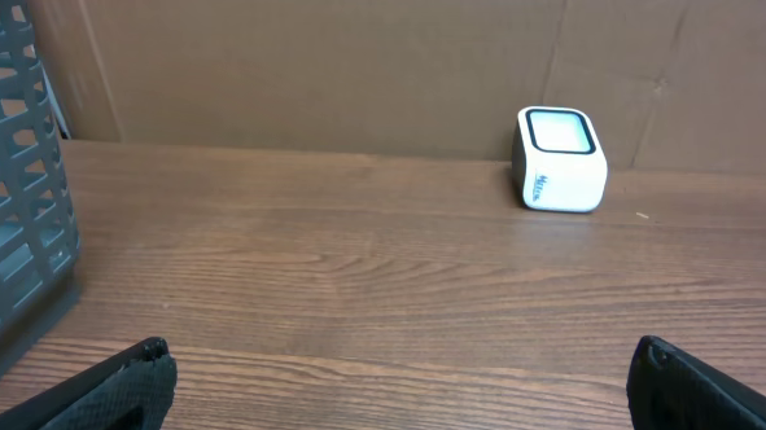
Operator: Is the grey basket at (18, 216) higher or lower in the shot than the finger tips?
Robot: Higher
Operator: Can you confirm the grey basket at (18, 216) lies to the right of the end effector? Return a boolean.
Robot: False
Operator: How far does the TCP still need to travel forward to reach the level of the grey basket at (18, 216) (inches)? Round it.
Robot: About 7 inches
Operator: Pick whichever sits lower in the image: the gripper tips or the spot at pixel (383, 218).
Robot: The gripper tips
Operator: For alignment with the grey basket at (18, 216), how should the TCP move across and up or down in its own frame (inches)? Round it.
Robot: Left 9 inches, down 2 inches
